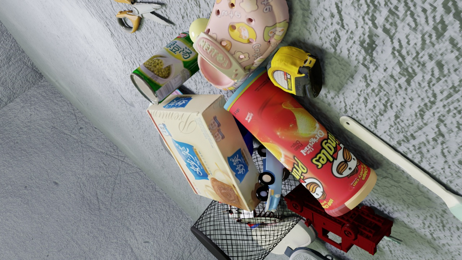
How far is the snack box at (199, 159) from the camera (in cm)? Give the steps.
Edge pixels: (187, 94), (247, 211)
Real size across the line of sight ~ 22.8 cm
Size in the image = sqrt((247 - 187)**2 + (211 - 94)**2) = 131 px
Focal length ~ 330 px
Depth = focal length * real size / size in the image = 330 * 22.8 / 131 = 57.4 cm
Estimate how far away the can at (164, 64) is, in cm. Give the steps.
Edge pixels: (135, 87), (192, 42)
Real size across the line of sight ~ 12.1 cm
Size in the image = sqrt((192 - 135)**2 + (87 - 42)**2) = 73 px
Depth = focal length * real size / size in the image = 330 * 12.1 / 73 = 54.7 cm
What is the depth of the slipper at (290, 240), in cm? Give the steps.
Edge pixels: (258, 244), (314, 232)
Real size across the line of sight ~ 15.8 cm
Size in the image = sqrt((314 - 258)**2 + (244 - 232)**2) = 57 px
Depth = focal length * real size / size in the image = 330 * 15.8 / 57 = 91.5 cm
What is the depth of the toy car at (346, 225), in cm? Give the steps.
Edge pixels: (284, 198), (390, 233)
Real size across the line of sight ~ 19.1 cm
Size in the image = sqrt((390 - 284)**2 + (233 - 198)**2) = 112 px
Depth = focal length * real size / size in the image = 330 * 19.1 / 112 = 56.3 cm
